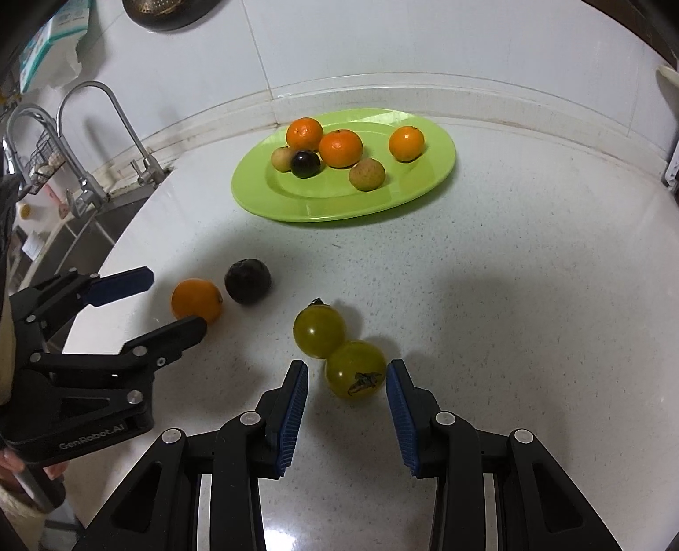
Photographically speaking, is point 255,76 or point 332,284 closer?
point 332,284

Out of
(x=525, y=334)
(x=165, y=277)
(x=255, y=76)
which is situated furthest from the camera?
(x=255, y=76)

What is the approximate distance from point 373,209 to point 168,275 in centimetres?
18.4

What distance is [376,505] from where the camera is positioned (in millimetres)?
91

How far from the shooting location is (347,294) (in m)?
0.164

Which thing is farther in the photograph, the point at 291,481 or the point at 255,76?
the point at 255,76

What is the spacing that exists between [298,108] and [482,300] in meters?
0.355

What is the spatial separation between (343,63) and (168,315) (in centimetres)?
36.0

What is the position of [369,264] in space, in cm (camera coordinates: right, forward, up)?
(2.0, 17.5, 0.7)

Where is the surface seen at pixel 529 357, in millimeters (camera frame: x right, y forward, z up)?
(105, 118, -44)

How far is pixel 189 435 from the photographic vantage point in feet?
0.406

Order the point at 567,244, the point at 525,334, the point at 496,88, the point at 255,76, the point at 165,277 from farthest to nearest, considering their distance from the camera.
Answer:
the point at 255,76 > the point at 496,88 > the point at 165,277 > the point at 567,244 > the point at 525,334

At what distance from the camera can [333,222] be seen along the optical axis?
0.204 m

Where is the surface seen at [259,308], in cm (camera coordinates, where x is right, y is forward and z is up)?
(-5.2, 16.9, -2.1)

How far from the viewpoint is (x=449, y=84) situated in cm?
27.2

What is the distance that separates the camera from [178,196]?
0.982ft

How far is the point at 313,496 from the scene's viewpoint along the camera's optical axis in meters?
0.098

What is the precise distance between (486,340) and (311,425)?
0.103m

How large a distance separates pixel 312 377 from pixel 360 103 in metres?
0.347

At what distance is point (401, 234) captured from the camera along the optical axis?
0.185 metres

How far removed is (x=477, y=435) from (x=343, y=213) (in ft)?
0.492

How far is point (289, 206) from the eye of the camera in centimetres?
20.2
